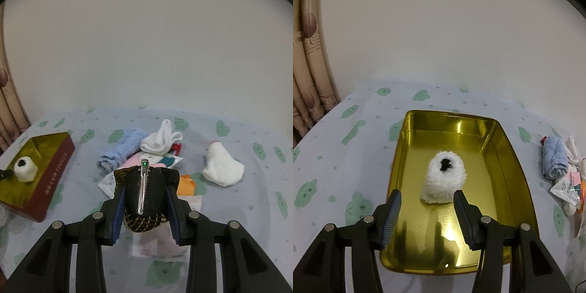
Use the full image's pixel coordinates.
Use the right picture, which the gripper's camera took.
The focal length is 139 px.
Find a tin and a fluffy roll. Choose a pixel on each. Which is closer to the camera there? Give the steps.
Tin: at (510, 162), depth ≈ 17.6 cm
Fluffy roll: at (444, 178), depth ≈ 13.9 cm
Compare the depths: 13.9 < 17.6
Closer to the camera: fluffy roll
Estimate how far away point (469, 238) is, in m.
0.067
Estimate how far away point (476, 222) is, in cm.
7.4
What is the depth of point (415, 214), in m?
0.156
